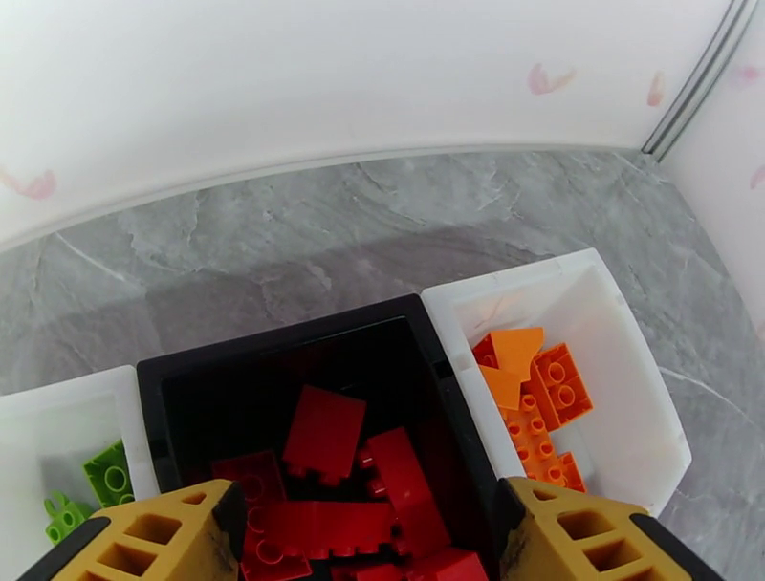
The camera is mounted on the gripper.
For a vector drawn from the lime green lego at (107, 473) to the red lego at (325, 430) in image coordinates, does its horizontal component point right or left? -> Right.
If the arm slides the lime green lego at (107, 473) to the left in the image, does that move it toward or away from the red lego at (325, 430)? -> Away from.
